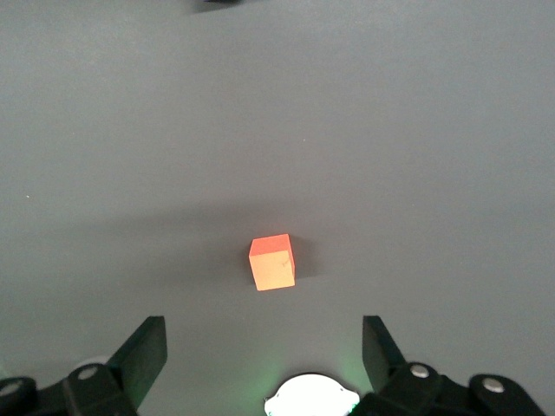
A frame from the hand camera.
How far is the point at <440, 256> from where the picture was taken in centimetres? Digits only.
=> 55.8
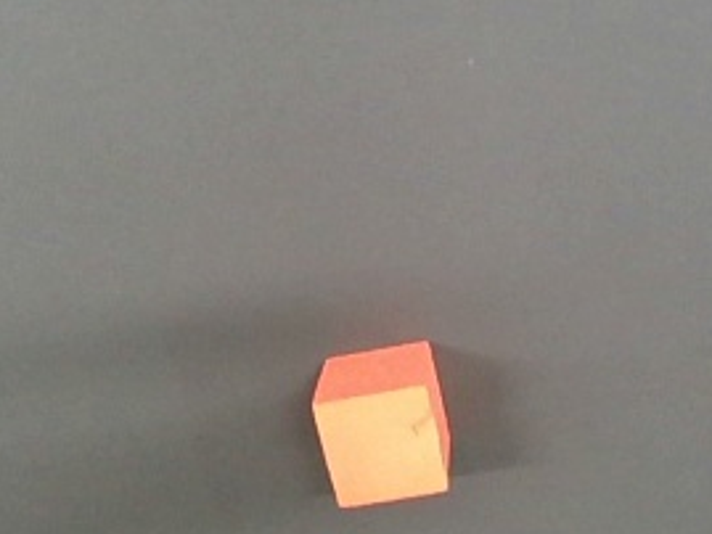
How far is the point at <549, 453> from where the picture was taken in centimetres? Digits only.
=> 58.3
